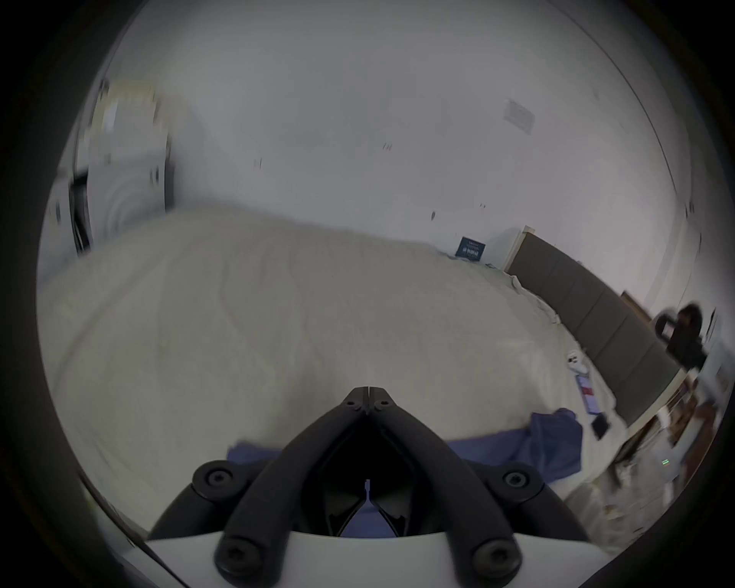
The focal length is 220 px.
(1) Depth reading at point (x=238, y=400) (centimeters)?
Solution: 24.9 cm
(2) Measure point (x=331, y=167) to point (x=230, y=406), straight line. I need it in centimeters.
Solution: 106.7 cm
(3) How far is point (x=512, y=308) from me, looking through this camera (centimeters)?
Solution: 73.6 cm
